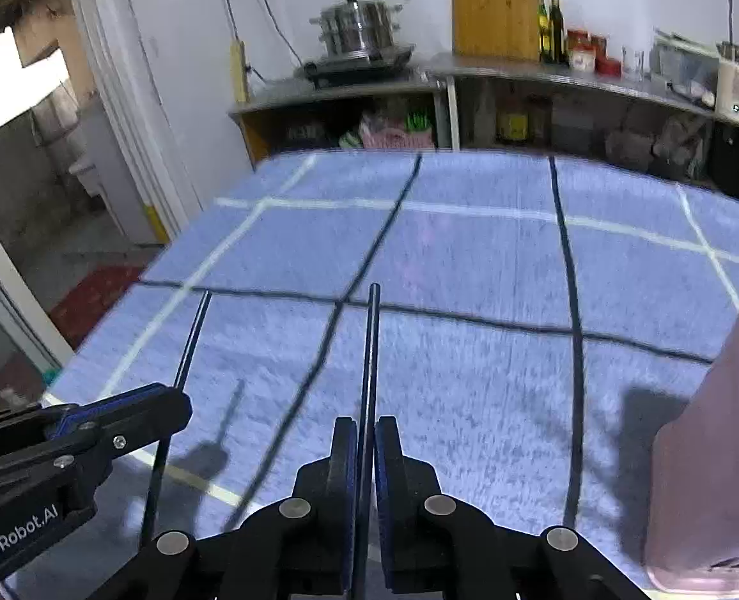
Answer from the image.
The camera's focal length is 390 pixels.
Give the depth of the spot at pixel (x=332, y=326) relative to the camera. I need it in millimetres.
Looks like 271 millimetres.

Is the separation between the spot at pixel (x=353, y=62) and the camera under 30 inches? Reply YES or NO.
NO

